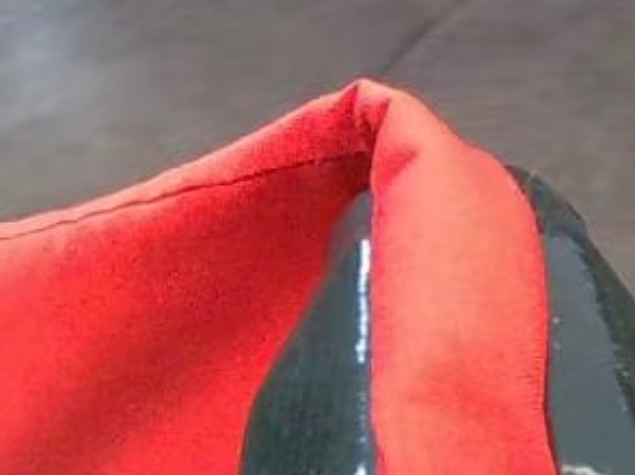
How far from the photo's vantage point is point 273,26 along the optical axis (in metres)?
0.628

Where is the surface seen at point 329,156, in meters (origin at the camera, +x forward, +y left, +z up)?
(0.095, -0.001, 0.009)

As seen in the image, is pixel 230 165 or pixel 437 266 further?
pixel 230 165

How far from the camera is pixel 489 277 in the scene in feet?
0.214

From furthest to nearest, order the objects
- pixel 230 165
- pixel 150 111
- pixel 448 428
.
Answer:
pixel 150 111 > pixel 230 165 > pixel 448 428

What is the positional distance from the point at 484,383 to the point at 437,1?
0.629m

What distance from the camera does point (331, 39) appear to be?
0.611 metres

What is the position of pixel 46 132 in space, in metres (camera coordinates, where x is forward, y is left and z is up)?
(0.573, 0.174, 0.069)

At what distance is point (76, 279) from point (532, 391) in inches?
2.98

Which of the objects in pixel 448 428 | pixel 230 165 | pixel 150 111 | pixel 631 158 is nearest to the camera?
pixel 448 428

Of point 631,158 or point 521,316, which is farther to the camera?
point 631,158

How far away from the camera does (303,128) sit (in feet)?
0.315

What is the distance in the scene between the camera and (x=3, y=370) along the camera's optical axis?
5.23 inches

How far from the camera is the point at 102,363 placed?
11.9 centimetres

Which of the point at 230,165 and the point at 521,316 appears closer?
the point at 521,316

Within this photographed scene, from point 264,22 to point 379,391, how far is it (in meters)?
0.597

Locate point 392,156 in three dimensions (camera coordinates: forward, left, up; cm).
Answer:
(7.9, -0.7, 0.7)

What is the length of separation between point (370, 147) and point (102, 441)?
0.195 ft

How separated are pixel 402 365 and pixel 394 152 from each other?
0.084ft

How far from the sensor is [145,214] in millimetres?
112

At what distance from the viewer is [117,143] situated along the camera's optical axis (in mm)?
558

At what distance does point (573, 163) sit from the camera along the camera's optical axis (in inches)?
19.54
